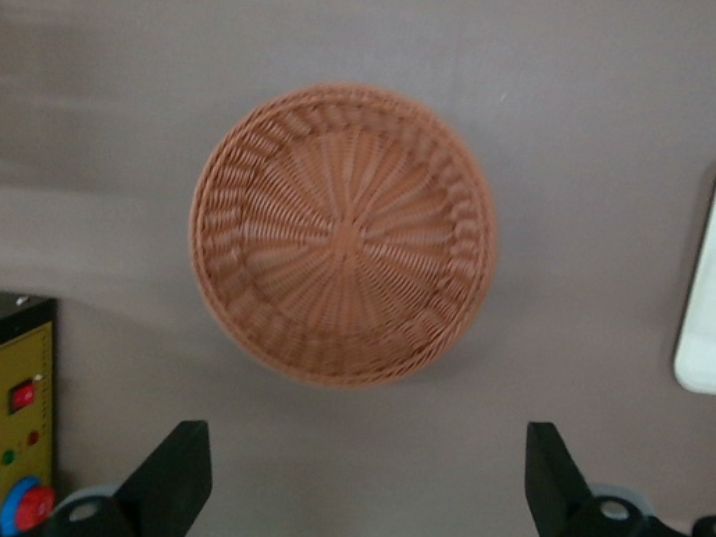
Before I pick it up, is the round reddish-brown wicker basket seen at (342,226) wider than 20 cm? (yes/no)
Yes.
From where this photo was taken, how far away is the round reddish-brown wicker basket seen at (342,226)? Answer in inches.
21.8 in.
